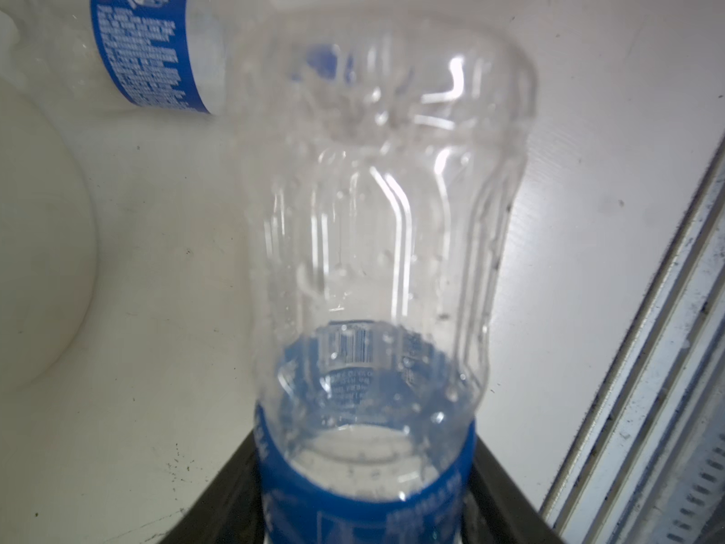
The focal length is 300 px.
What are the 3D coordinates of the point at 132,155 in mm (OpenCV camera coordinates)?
(-146, -69, 192)

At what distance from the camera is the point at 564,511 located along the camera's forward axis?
242 millimetres

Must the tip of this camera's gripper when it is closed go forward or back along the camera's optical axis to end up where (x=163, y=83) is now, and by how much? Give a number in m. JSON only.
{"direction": "forward", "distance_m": 0.053}

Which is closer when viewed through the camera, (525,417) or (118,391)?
(118,391)

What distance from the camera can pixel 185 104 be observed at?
0.519 feet

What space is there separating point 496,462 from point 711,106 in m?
0.30

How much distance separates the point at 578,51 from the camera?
201mm

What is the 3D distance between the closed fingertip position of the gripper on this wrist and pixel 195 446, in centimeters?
18.7

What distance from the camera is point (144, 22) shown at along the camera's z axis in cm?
13.6

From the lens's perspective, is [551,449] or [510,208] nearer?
[510,208]

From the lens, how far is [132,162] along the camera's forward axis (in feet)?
0.63

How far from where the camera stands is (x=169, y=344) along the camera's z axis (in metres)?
0.21

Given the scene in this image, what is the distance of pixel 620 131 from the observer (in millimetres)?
210

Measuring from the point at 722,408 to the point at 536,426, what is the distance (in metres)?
0.15

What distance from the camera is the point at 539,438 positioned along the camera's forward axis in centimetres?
23.6

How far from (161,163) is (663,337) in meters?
0.38

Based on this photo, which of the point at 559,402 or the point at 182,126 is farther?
the point at 559,402

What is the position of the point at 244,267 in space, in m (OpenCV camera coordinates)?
(-0.080, -0.003, 0.206)

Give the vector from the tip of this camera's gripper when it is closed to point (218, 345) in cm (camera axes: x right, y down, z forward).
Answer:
(-10.0, -0.3, 11.6)

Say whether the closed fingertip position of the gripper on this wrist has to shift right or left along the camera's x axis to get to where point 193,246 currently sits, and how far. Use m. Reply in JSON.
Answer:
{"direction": "left", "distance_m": 0.113}

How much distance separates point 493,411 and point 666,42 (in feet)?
0.88

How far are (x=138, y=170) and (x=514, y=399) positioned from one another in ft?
0.99

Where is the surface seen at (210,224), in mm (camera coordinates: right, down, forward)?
(-100, -29, 200)

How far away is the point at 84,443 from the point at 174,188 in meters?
0.18

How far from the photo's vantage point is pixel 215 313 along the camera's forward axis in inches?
8.21
